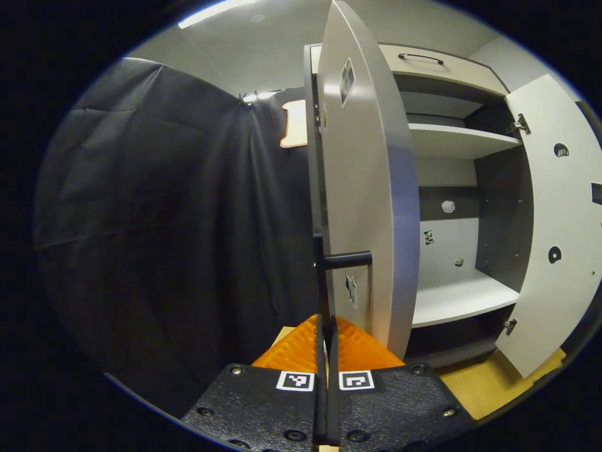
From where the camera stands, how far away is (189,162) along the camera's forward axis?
59.8cm

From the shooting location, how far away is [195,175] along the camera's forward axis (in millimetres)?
626

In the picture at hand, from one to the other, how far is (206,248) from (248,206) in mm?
341

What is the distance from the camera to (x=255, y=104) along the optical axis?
0.960m

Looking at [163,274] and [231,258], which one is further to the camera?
[231,258]

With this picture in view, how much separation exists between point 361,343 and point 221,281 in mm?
696

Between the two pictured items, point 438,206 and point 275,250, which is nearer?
point 438,206

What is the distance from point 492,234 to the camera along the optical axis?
0.401 m

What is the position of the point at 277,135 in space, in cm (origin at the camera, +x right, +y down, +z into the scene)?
(-13.4, -52.5, 93.2)

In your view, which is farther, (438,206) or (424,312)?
(438,206)

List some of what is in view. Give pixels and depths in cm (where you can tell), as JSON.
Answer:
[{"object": "shelves", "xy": [459, 141], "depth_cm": 31.3}, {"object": "handle", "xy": [422, 58]}]

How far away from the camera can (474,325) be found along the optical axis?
0.399 meters

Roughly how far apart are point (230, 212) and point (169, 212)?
31.0 centimetres

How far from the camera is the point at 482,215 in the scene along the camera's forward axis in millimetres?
453

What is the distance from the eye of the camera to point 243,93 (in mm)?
931

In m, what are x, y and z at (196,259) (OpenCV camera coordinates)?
(-0.348, 0.122, 0.592)

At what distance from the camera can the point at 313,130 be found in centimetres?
30.2

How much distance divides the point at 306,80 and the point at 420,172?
45.0 centimetres
